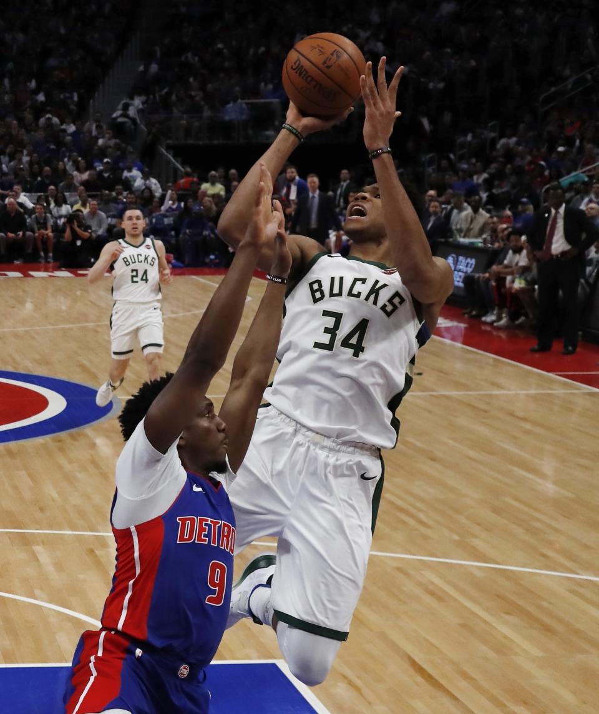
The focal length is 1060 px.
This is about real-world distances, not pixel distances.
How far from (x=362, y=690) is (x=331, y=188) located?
20.8 meters

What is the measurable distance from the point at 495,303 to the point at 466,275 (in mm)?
901

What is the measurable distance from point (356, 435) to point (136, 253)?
20.3 feet

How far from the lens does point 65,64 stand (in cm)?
2766

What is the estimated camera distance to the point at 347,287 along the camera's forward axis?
437 cm

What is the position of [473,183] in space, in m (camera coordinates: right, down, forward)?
(3.48, -3.48, 21.27)

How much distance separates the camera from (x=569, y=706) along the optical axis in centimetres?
468

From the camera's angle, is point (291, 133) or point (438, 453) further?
point (438, 453)

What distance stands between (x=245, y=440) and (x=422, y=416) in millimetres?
6424

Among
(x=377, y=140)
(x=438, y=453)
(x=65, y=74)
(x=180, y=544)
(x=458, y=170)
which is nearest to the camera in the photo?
(x=180, y=544)

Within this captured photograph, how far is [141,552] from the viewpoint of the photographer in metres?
3.16

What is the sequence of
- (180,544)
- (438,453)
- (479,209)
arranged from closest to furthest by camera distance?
(180,544), (438,453), (479,209)

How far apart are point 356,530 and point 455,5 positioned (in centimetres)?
2615

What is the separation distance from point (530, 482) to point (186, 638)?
211 inches

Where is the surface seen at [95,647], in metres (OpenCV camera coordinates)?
(-0.60, 0.86, 3.14)

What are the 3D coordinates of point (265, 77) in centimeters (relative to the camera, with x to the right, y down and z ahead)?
(-88, -725, 2750)

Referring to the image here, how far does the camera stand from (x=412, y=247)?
13.5 ft

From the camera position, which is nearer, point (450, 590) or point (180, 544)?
point (180, 544)

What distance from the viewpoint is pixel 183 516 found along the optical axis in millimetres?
3223

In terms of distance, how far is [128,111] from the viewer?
25.9m

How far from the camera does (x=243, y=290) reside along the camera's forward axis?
114 inches

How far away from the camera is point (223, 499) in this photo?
11.2 feet

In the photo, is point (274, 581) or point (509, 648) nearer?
point (274, 581)
